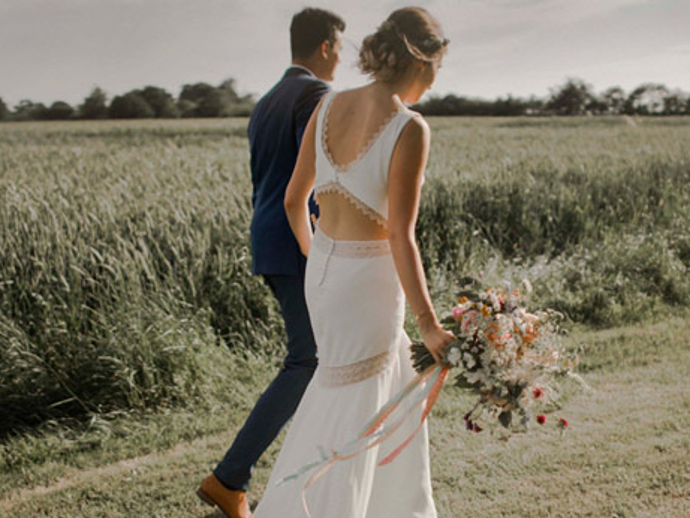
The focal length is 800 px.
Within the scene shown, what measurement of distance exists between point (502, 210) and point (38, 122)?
46306mm

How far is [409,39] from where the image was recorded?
2836mm

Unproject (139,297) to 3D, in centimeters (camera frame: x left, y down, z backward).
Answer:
(162, 31, -646)

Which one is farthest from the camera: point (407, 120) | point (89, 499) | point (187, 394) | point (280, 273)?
point (187, 394)

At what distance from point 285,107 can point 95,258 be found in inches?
128

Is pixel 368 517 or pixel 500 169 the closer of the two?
pixel 368 517

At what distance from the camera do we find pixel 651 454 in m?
4.76

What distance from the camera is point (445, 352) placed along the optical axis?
291cm

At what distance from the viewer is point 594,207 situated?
11.2 m

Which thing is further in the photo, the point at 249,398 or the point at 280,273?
the point at 249,398

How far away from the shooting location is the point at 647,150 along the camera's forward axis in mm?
16261

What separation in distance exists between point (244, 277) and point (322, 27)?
367cm

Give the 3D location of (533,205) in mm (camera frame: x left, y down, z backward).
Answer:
(-2578, -723, -10846)

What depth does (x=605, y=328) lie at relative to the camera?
307 inches

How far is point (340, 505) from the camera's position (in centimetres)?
299

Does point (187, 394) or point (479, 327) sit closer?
point (479, 327)

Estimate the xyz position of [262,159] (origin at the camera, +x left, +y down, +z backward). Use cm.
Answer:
(42, -51, -416)

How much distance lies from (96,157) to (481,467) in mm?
15571

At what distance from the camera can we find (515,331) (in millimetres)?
2903

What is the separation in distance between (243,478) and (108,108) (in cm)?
5719

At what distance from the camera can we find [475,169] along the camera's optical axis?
501 inches

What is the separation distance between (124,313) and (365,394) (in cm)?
366

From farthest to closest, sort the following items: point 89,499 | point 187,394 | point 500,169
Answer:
point 500,169 > point 187,394 > point 89,499
